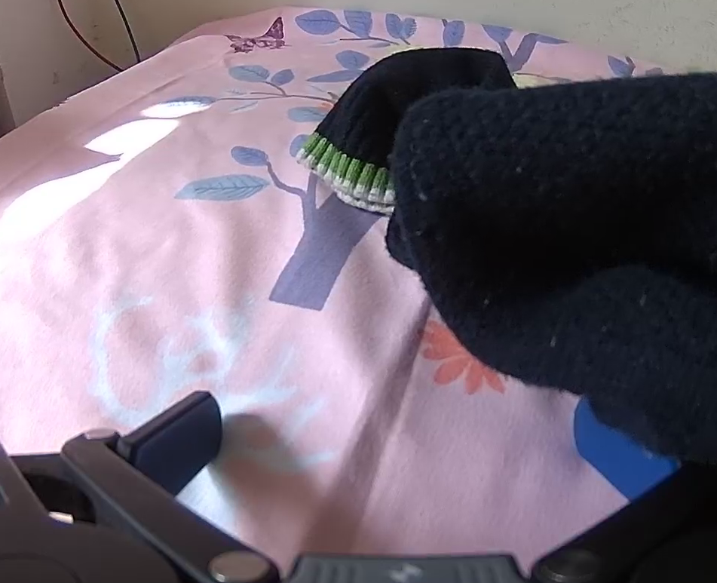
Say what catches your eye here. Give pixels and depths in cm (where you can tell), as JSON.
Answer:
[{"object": "small navy knit sweater", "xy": [693, 233]}, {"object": "pink bed sheet", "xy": [150, 278], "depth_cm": 20.8}]

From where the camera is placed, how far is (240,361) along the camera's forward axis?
0.17 metres

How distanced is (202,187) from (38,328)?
10.7 cm

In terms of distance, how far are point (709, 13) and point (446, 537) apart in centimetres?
45.5

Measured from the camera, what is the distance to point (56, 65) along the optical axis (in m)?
0.52

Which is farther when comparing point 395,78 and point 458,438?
point 395,78

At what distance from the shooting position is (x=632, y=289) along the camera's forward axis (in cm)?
7.2

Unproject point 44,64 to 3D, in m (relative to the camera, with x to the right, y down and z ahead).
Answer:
(-0.349, -0.240, 0.510)

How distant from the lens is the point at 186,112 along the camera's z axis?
1.118ft

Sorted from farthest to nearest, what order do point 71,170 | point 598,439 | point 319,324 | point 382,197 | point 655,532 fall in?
point 71,170 > point 382,197 > point 319,324 > point 598,439 > point 655,532

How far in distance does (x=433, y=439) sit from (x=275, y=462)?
4.3 cm

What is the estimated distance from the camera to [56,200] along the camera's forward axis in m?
0.26

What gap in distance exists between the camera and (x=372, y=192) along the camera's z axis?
22.7cm

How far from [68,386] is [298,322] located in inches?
3.18

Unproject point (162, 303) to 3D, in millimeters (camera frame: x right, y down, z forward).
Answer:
(-71, 5, 196)

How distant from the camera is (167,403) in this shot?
0.16 m

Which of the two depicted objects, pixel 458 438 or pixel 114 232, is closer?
pixel 458 438

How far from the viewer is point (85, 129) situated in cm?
32.8
